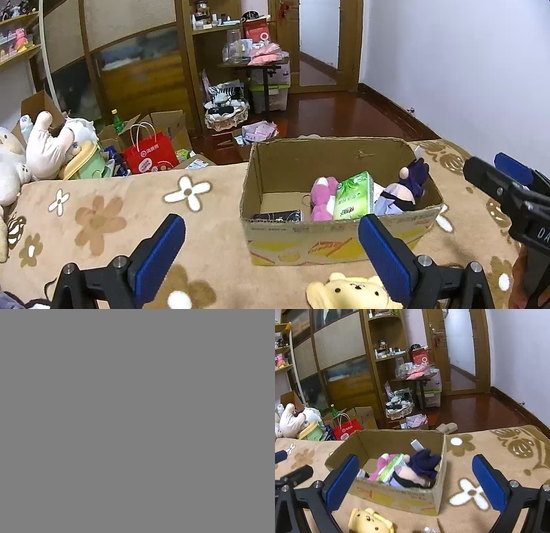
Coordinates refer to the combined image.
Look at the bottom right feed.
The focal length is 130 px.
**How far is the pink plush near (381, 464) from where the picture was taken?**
approximately 29.9 centimetres

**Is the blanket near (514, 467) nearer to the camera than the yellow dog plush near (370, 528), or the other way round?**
the yellow dog plush

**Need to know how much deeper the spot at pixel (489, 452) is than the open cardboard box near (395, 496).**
approximately 12.0 centimetres

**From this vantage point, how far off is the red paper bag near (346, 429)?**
approximately 98.4 centimetres

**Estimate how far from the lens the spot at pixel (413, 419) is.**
approximately 125.0 centimetres

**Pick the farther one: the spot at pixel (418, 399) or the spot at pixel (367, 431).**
the spot at pixel (418, 399)

